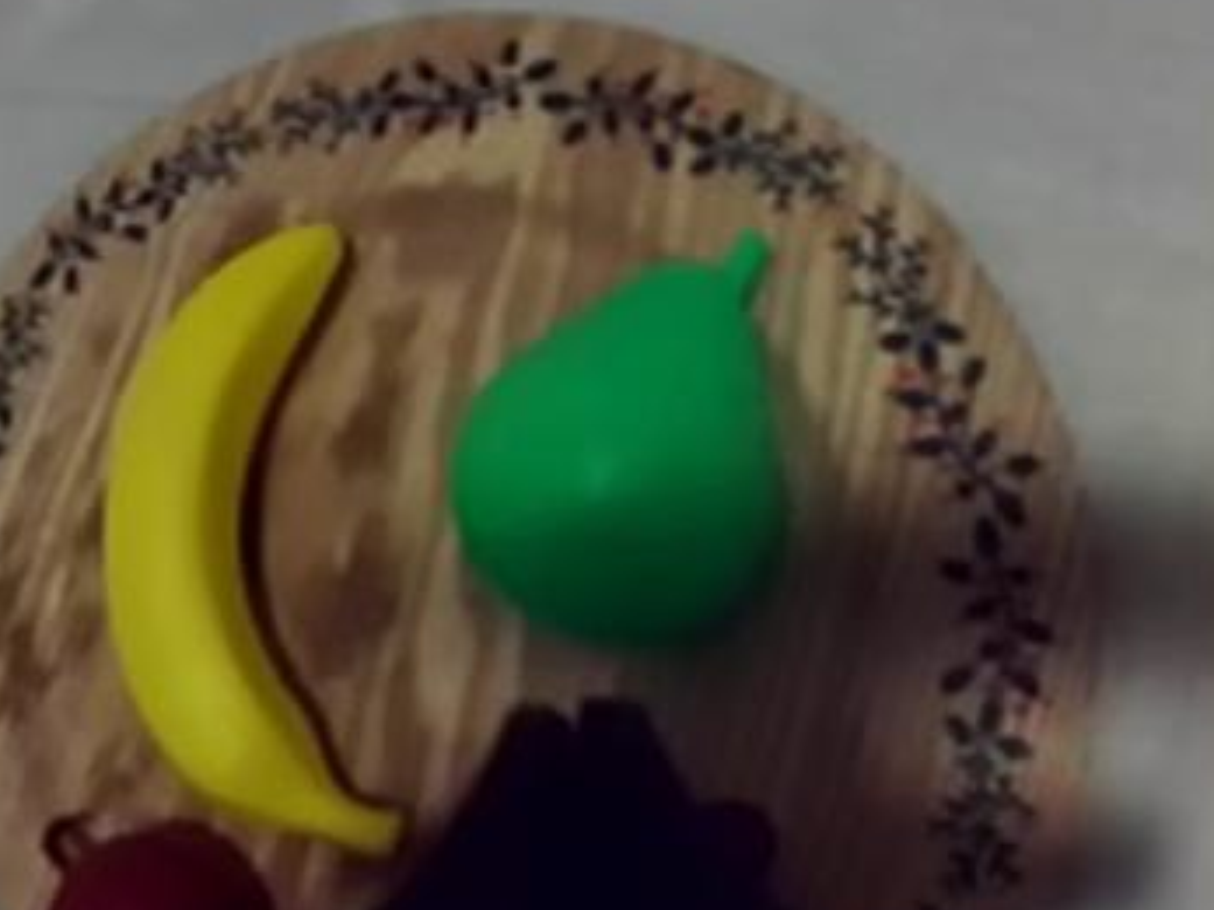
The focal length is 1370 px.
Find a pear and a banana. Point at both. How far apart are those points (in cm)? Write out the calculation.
Pear: pixel (624, 470), depth: about 26.0 cm
Banana: pixel (208, 586), depth: about 28.9 cm
Gap in the image plane: about 9.5 cm
Depth gap = 28.9 - 26.0 = 2.9 cm
Total distance = sqrt(gap in the image plane^2 + depth gap^2) = sqrt(9.5^2 + 2.9^2) = 9.9 cm
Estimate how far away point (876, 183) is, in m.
0.300
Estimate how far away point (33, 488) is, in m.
0.333
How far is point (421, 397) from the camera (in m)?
0.321
